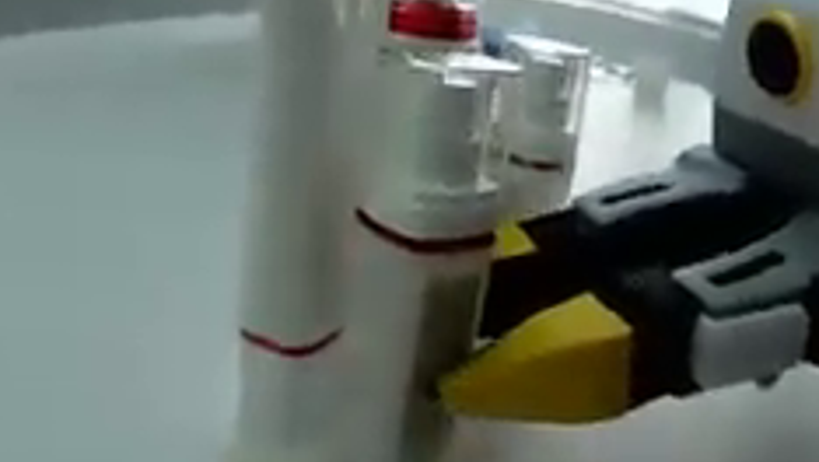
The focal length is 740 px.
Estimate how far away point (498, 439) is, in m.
0.232
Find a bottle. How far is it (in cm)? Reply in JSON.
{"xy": [425, 229], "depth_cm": 17.5}
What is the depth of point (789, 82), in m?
0.176
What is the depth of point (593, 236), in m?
0.202
